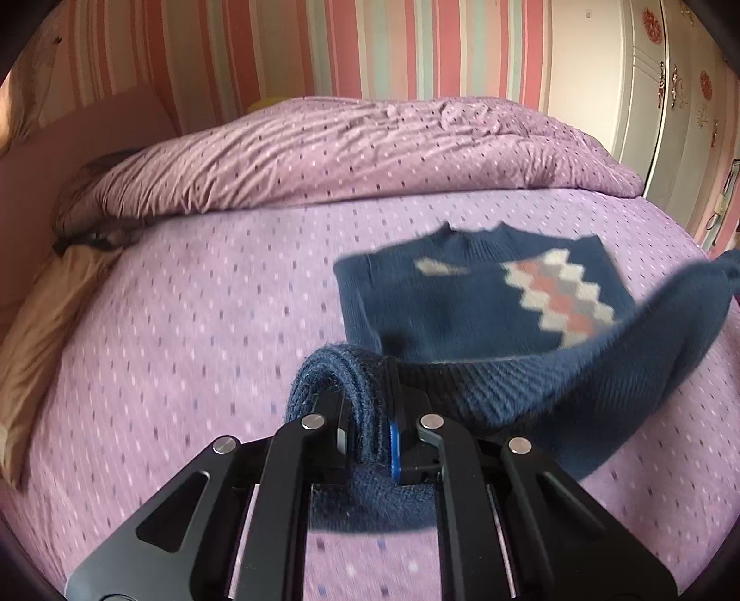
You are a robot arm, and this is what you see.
Length of the straight line joining the point at 464,239 and the navy sweater seen at 467,296?
I'd say 0.145 m.
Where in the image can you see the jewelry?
I'd need a view that shows the jewelry, and this one doesn't.
Has the bed seen at 194,296 got more than 0.57 m of space between it and the camera?
Nope
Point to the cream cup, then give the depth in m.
I can't answer that: there isn't a cream cup in the photo.
